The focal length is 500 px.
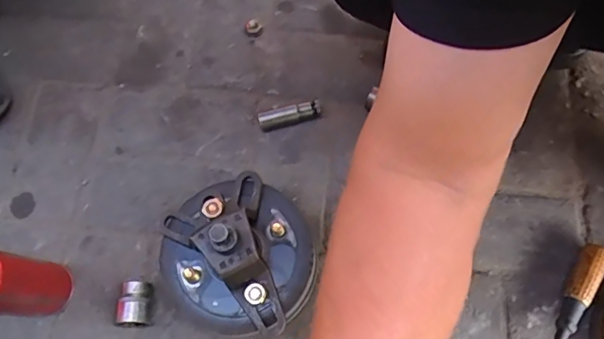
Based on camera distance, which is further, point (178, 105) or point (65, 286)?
point (178, 105)

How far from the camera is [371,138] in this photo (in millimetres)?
320

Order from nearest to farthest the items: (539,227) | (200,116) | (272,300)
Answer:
1. (272,300)
2. (539,227)
3. (200,116)

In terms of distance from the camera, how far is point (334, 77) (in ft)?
2.13

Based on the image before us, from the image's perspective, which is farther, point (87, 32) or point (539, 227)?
point (87, 32)

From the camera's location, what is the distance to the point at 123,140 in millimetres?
641

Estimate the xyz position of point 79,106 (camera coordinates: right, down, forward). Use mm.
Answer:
(-293, -83, 661)

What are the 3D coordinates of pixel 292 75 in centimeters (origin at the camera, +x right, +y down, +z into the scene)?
(-1.2, -12.5, 66.3)

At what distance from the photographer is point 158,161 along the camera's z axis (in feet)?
2.05

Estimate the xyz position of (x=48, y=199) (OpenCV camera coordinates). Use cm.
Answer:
(-31.5, 3.7, 62.3)

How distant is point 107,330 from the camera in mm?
562

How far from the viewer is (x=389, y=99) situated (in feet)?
0.99

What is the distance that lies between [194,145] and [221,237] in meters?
0.22

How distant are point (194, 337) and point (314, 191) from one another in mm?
215

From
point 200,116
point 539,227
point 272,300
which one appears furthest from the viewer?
point 200,116

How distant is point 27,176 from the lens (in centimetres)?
63.5

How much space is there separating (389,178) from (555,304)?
35.8 cm

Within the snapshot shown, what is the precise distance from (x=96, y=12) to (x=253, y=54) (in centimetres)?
24.4

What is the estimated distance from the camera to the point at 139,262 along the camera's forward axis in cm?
59.1

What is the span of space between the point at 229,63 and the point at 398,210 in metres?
0.43

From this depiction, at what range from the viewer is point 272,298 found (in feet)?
1.65

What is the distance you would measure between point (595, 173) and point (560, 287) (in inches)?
5.83

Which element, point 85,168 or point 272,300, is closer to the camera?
point 272,300
